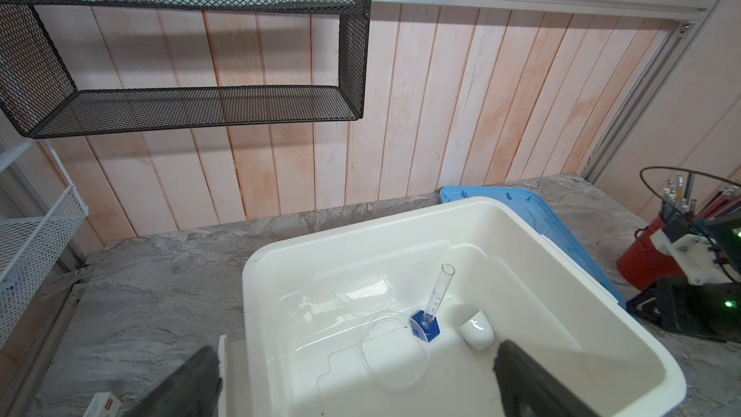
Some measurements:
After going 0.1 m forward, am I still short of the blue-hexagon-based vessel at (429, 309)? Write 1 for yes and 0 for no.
1
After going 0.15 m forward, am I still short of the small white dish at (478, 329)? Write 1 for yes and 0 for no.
1
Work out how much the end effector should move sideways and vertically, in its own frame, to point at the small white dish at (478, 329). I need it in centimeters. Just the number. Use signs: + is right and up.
17.1, -23.5
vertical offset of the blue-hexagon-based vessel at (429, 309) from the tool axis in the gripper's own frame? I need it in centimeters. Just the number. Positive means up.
-21.1
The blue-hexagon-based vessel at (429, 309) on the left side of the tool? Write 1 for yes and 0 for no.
0
